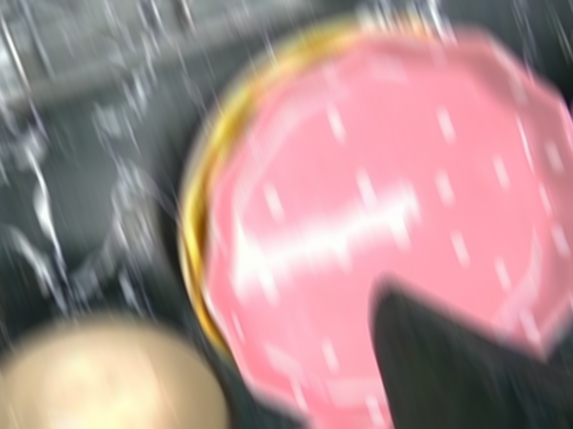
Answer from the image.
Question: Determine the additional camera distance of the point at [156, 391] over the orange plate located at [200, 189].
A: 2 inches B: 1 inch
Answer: A

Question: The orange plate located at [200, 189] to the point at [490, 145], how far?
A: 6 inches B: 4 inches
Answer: A

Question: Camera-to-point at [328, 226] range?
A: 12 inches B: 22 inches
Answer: A

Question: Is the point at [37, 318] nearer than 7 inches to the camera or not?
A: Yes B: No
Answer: B

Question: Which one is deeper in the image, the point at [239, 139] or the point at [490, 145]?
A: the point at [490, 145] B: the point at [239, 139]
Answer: A

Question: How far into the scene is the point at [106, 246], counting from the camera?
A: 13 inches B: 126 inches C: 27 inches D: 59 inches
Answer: A

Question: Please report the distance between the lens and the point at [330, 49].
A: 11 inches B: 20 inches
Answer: A

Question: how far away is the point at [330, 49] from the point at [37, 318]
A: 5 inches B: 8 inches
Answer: B

